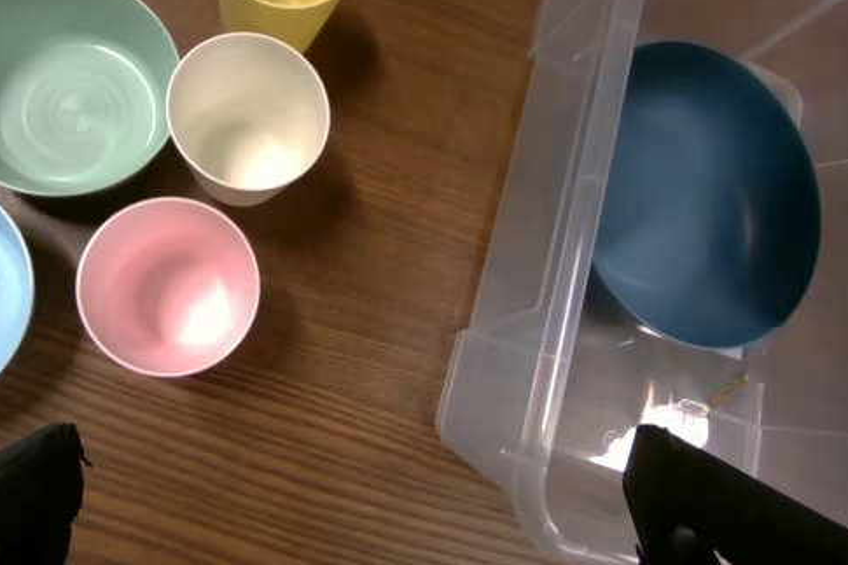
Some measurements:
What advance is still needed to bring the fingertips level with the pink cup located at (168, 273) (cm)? 20.6cm or so.
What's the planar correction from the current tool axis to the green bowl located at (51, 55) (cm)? Shift 17.6cm left and 3.1cm up.
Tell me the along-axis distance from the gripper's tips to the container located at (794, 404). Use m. About 0.244m along the axis.
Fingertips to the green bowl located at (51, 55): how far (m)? Estimated at 0.323m.
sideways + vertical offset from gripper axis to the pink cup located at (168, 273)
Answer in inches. It's 4.1in left and 3.0in down.
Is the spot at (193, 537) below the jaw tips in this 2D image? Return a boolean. True.
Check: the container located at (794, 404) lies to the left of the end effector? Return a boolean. false
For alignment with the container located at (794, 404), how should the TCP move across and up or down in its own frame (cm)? Move 31.4cm right and 20.5cm down.
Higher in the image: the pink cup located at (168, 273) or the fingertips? In the image, the pink cup located at (168, 273) appears higher than the fingertips.
